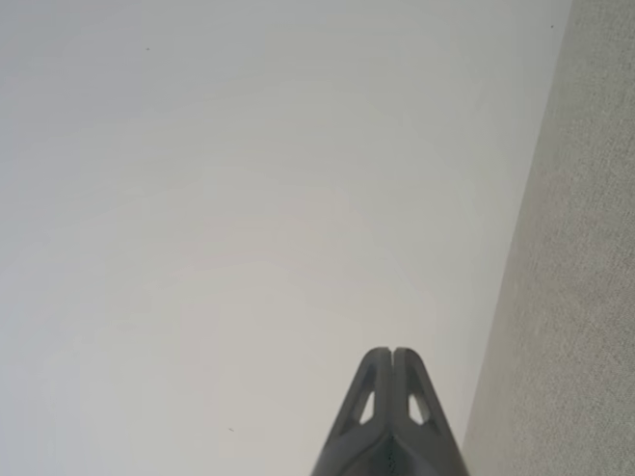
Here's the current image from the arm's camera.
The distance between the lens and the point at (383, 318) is 61.8 centimeters.
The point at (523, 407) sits 30.0 centimeters from the camera.
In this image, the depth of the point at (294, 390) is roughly 66.5 centimeters.
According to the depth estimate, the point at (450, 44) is 49.7 centimeters from the camera.
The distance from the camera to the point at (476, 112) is 51.8 centimeters.
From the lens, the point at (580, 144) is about 25.5 centimeters away.
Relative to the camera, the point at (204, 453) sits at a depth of 71.3 centimeters.
